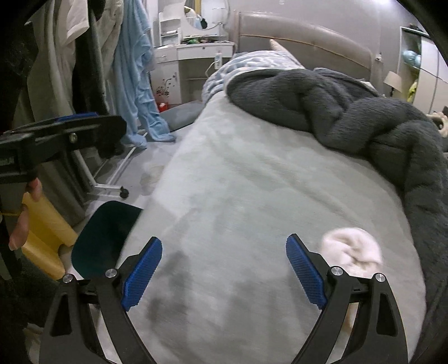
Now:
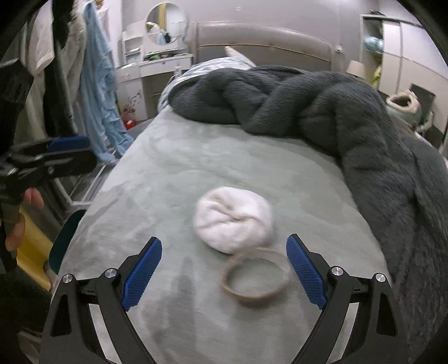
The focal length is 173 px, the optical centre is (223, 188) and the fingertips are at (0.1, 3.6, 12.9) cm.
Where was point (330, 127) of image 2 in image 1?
[403, 161]
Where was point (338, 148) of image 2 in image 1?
[404, 182]
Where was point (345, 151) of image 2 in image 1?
[411, 187]
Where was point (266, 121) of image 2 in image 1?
[345, 138]
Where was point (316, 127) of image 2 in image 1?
[389, 156]
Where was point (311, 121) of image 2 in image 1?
[385, 149]
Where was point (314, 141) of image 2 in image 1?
[383, 168]
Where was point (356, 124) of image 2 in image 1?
[427, 166]
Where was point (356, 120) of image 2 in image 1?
[428, 163]
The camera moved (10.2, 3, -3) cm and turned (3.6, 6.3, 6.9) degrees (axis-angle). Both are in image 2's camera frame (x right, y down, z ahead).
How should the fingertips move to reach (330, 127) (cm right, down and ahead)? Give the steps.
In image 1: (403, 161)
Lens distortion: too large to triangulate
Estimated depth ≈ 23.1 cm
Right of the camera ≈ 17.5 cm
Down from the camera ≈ -10.1 cm
From the fingertips = (right, down, depth) − fingertips = (17.5, -10.1, 23.1) − (0.1, 3.6, 12.9) = (17.4, -13.7, 10.2) cm
Between the fingers? no
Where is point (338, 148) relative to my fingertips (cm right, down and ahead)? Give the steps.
In image 1: (404, 182)
Lens distortion: too large to triangulate
Estimated depth ≈ 24.2 cm
Right of the camera ≈ 19.6 cm
Down from the camera ≈ -6.8 cm
From the fingertips = (right, down, depth) − fingertips = (19.6, -6.8, 24.2) − (0.1, 3.6, 12.9) = (19.5, -10.4, 11.3) cm
Between the fingers? no
